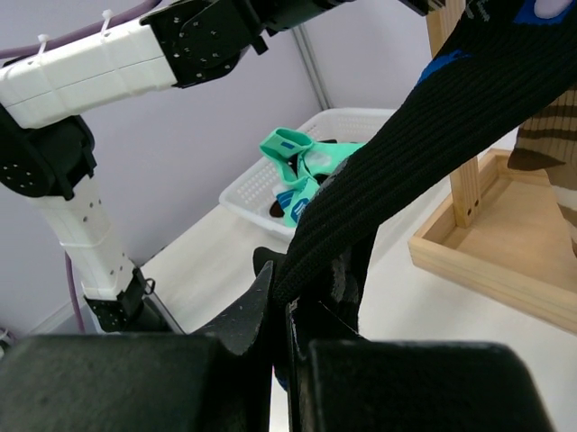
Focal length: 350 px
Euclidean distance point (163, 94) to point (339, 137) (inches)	16.8
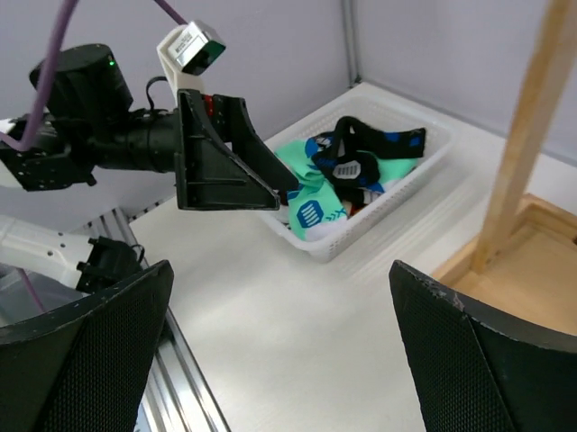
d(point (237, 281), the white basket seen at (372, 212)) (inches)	10.2
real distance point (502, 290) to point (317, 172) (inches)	13.0
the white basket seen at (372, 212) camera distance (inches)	20.6
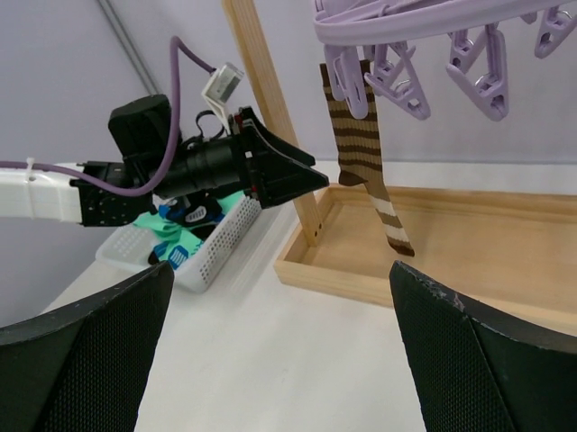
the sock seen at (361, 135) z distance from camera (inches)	18.1
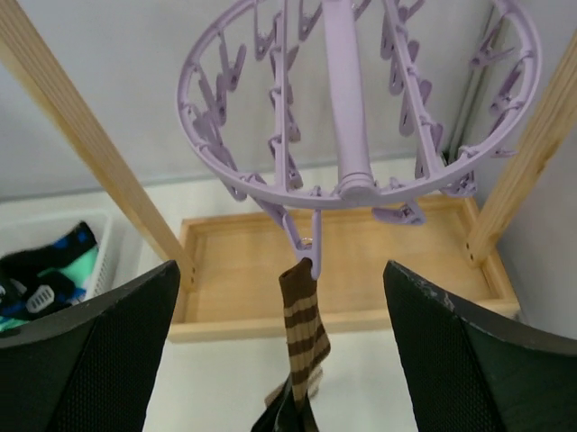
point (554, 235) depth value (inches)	19.7
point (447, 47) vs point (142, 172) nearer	point (447, 47)
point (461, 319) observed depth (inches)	3.4
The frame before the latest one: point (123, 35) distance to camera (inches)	37.5
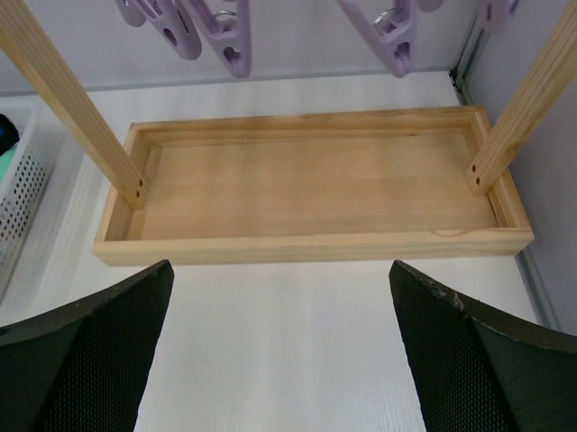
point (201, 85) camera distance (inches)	27.7
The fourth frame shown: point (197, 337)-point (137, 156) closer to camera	point (197, 337)
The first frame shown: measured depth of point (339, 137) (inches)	32.1
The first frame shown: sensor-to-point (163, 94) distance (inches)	32.5
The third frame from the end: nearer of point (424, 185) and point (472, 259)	point (472, 259)
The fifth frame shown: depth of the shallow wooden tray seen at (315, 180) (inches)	21.9
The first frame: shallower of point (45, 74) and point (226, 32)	point (226, 32)
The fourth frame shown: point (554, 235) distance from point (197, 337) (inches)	22.4
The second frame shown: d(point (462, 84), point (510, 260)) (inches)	16.3
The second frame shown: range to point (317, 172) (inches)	24.0
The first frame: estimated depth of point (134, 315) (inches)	22.8
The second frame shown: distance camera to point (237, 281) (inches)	24.1
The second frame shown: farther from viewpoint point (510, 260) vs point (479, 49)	point (479, 49)
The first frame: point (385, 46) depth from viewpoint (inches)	32.2
